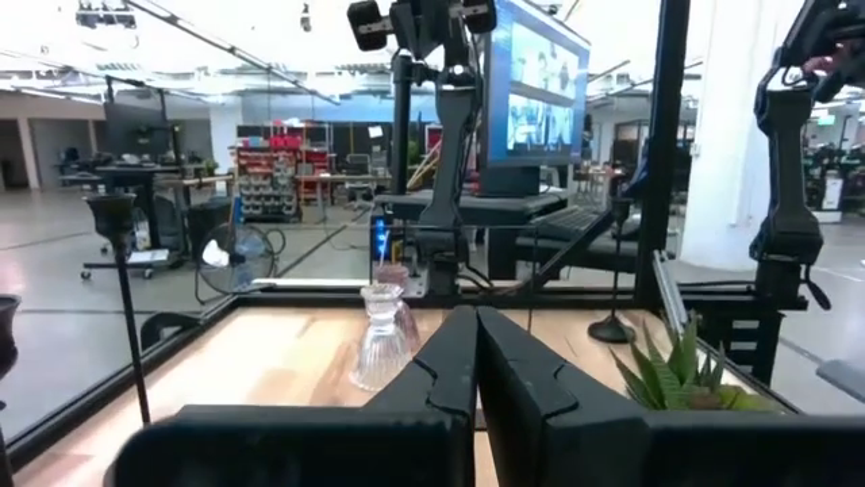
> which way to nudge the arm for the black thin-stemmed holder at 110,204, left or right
left
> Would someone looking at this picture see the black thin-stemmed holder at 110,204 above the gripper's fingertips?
yes
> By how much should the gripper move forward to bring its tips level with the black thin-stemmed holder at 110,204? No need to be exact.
21 cm
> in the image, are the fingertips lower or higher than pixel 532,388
higher
